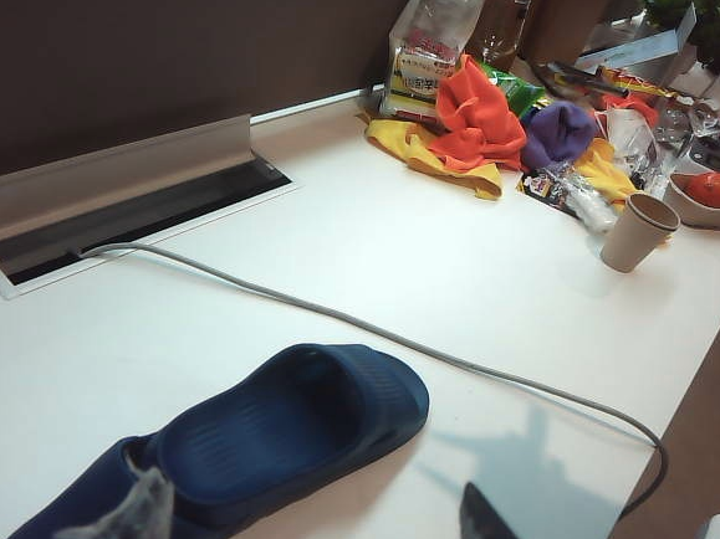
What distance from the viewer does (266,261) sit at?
0.675 m

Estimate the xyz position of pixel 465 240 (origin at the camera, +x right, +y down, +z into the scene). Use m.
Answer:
(0.151, -0.042, 0.803)

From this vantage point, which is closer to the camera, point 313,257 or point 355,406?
point 355,406

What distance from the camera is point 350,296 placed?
26.20 inches

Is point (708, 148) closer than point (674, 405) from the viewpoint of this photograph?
No

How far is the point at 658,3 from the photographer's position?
135.3cm

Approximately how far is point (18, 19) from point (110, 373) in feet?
1.123

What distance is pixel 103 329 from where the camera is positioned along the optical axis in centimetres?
55.3

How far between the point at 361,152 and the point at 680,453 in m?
1.258

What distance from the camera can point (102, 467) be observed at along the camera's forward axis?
389 millimetres

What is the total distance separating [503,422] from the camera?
1.923 feet

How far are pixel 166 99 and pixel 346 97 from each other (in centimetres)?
37.2

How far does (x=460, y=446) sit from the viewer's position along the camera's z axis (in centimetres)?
55.3

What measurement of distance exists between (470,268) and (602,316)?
0.186m

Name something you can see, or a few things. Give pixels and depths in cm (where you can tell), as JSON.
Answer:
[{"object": "paper cup", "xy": [636, 232], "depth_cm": 79.4}, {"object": "grey cable", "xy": [368, 332]}, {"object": "bowl", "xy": [714, 216], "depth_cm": 97.5}, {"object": "slipper", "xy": [281, 425], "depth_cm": 46.7}]

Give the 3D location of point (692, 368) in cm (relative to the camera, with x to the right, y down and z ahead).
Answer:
(42.3, 12.6, 71.6)

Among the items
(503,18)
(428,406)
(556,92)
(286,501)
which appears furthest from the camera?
(556,92)

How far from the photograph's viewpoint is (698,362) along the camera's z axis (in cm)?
72.8
